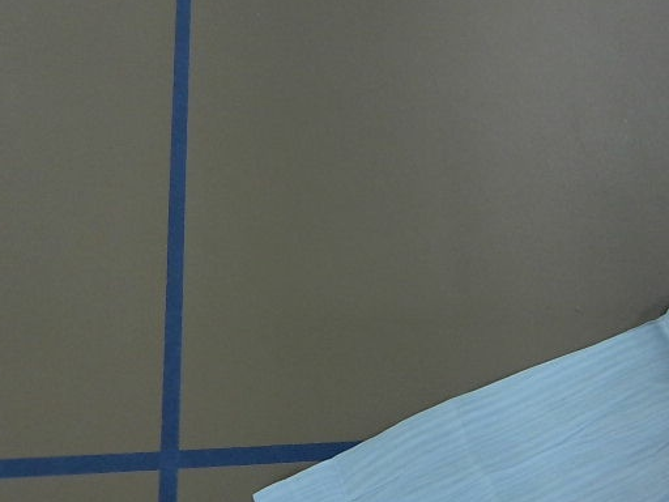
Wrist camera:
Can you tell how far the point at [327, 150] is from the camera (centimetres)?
40.8 centimetres

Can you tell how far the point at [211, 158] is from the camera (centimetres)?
39.6 centimetres

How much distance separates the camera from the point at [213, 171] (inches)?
15.5 inches

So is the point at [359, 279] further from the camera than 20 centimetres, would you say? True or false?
True

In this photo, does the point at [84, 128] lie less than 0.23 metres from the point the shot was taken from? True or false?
False

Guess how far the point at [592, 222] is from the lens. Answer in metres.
0.418 metres

